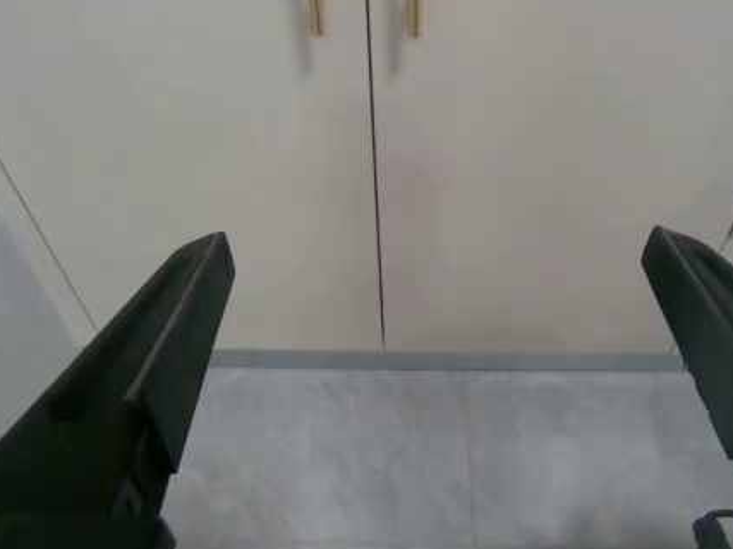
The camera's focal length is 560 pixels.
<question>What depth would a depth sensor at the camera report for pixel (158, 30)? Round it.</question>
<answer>0.51 m</answer>
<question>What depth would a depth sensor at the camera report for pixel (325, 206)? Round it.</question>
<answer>0.64 m</answer>
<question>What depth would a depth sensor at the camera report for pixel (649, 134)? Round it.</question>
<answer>0.55 m</answer>
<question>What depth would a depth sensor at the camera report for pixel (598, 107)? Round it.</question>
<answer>0.53 m</answer>
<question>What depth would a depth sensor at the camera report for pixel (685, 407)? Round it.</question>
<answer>0.84 m</answer>
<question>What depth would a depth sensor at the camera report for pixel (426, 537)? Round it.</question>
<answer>0.75 m</answer>
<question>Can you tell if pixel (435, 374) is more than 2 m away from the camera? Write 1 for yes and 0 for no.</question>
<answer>0</answer>
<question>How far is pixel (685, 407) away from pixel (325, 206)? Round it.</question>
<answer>0.66 m</answer>
